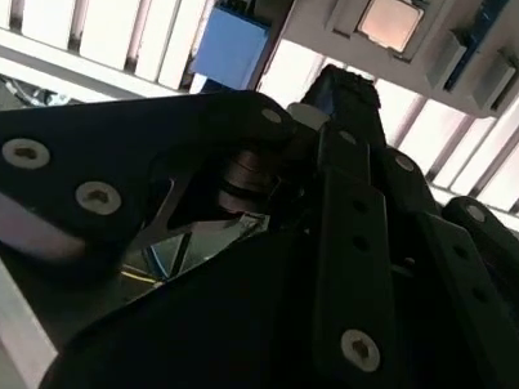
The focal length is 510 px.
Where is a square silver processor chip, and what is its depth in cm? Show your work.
Pixel: (390, 18)
Edge pixels: (367, 7), (413, 31)
Size in the image = sqrt((413 - 367)^2 + (31 - 7)^2) = 52 px
Actual size: about 3.3 cm
Distance from the camera = focal length * actual size / size in the image = 510 * 3.3 / 52 = 32.4 cm
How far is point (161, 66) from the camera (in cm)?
36.1
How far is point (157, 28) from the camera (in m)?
0.35
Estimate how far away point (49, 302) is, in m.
0.07
